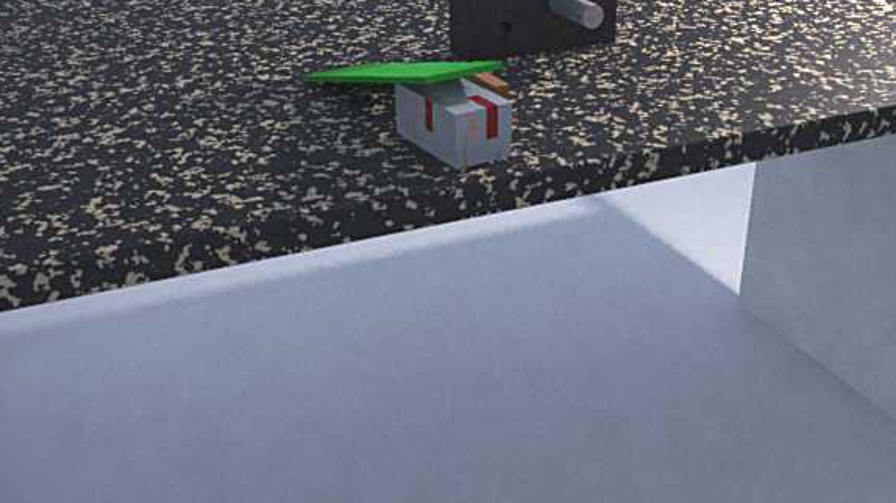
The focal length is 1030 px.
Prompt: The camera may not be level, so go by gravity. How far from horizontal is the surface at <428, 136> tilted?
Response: 90 deg

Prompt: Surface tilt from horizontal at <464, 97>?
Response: 0 deg

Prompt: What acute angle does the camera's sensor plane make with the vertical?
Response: 27 deg

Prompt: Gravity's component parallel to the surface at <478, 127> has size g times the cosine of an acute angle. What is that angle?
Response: 0 deg

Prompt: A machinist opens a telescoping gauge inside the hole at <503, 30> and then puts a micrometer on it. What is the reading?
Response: 0.8 inches

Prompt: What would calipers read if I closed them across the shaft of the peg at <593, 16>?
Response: 0.9 inches

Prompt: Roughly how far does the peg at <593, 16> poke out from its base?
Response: 2.7 inches

